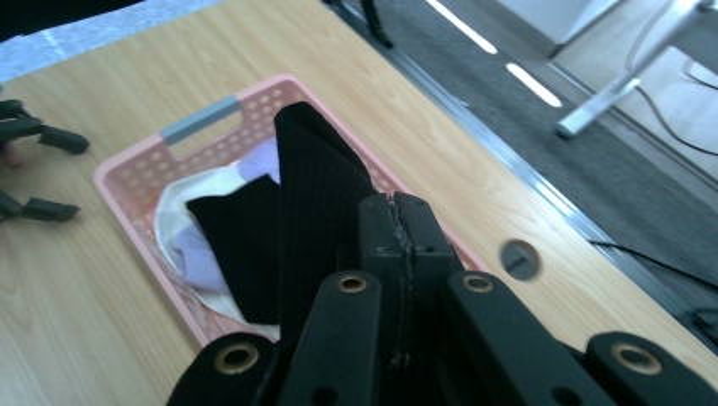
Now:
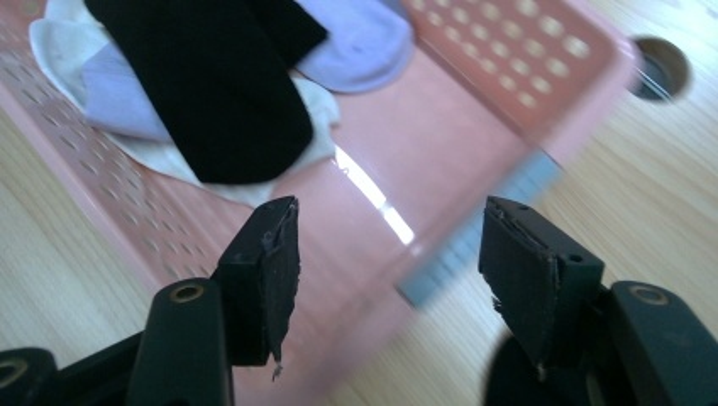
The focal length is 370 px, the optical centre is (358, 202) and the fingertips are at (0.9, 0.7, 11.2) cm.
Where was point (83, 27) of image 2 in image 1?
[178, 214]
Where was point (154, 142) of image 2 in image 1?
[215, 293]
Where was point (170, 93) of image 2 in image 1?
[232, 263]
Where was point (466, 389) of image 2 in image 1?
out of view
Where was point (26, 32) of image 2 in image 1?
[146, 217]
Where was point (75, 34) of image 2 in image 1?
[172, 217]
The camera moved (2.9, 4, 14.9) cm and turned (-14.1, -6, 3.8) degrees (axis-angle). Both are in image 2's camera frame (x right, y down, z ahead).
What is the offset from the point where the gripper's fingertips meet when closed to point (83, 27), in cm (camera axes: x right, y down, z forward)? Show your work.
Match in image 1: (178, 214)
Lens distortion: small
Without the rotation = (178, 214) rotated by (14.1, 6, -3.8) degrees = (219, 134)
Disparity in x = 219 - 83 = 136 px
Pixels from centre = 219 - 358 = -139 px
Depth = (focal length × move right - pixels from centre × move ahead) / disparity = (370 × 2.9 - (-139) × 14.9) / 136 = (1073 - (-2071.1)) / 136 = 3144.1 / 136 = 23.1 cm
Right of the camera ≈ -17.4 cm
Down from the camera ≈ -11.1 cm
From the fingertips = (right, down, depth) - fingertips = (-17.4, -11.1, 23.1) - (0.9, 0.7, 11.2) = (-18.3, -11.8, 11.9) cm
Would closing now pinch that exact spot? no
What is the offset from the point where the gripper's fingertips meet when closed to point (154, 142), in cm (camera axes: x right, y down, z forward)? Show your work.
Match in image 1: (215, 293)
Lens distortion: small
Without the rotation = (215, 293) rotated by (14.1, 6, -3.8) degrees = (265, 206)
Disparity in x = 265 - 154 = 111 px
Pixels from centre = 265 - 358 = -93 px
Depth = (focal length × move right - pixels from centre × move ahead) / disparity = (370 × 2.9 - (-93) × 14.9) / 111 = (1073 - (-1385.7)) / 111 = 2458.7 / 111 = 22.2 cm
Right of the camera = (x - centre x) × depth / focal length = (154 - 358) × 22.2 / 370 = -12.2 cm
Down from the camera = (y - centre y) × depth / focal length = (142 - 202) × 22.2 / 370 = -3.6 cm
From the fingertips = (right, down, depth) - fingertips = (-12.2, -3.6, 22.2) - (0.9, 0.7, 11.2) = (-13.1, -4.3, 11.0) cm
Would closing now pinch that exact spot? no
